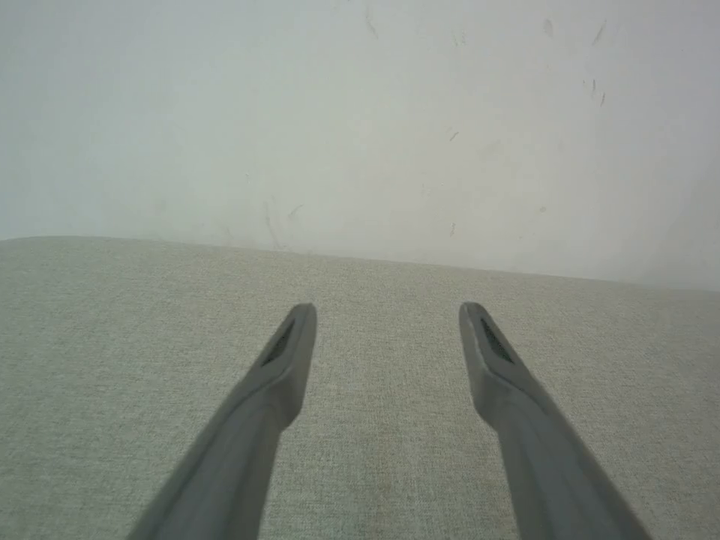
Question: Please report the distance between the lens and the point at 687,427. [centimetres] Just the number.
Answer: 21.9

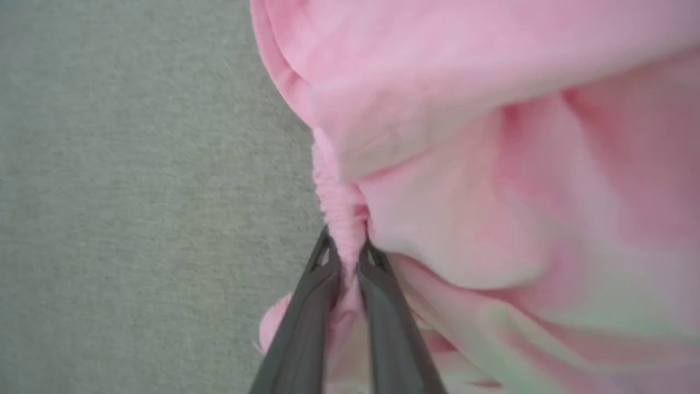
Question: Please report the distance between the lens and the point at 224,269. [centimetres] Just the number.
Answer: 11.5

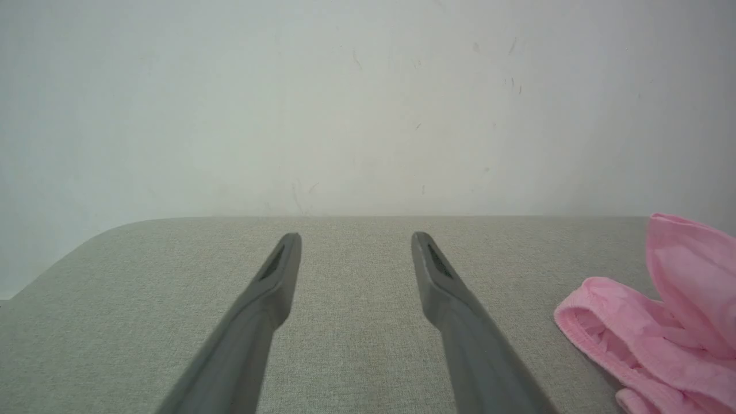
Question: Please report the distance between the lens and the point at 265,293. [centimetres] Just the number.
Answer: 7.8

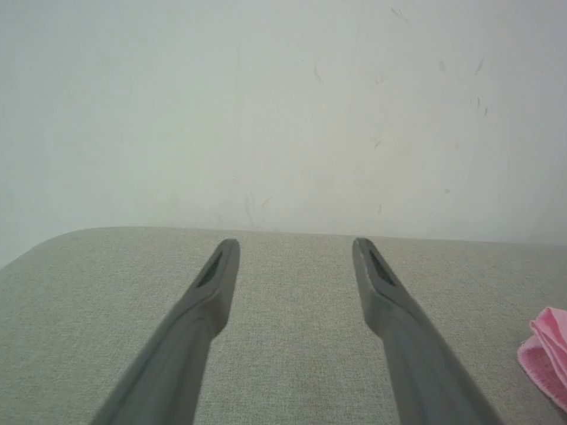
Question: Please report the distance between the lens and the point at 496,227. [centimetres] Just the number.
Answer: 57.5

